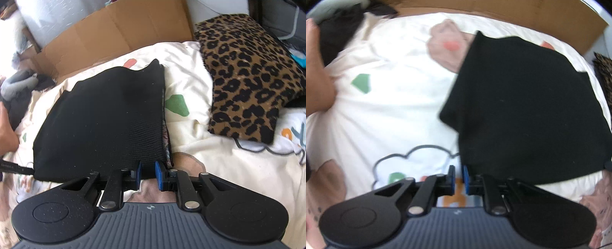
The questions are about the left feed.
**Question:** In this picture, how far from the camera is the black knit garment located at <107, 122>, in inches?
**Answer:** 8.7 inches

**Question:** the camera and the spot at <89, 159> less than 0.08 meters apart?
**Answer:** no

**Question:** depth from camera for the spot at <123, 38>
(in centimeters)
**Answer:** 42.3 centimeters

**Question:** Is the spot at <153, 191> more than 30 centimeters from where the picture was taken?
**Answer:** no

